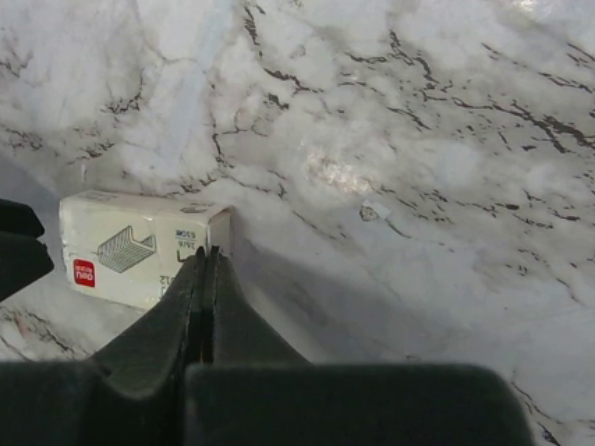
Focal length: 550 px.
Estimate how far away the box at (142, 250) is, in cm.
16.7
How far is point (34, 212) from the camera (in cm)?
19.2
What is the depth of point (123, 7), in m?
0.165
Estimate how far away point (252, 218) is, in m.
0.155
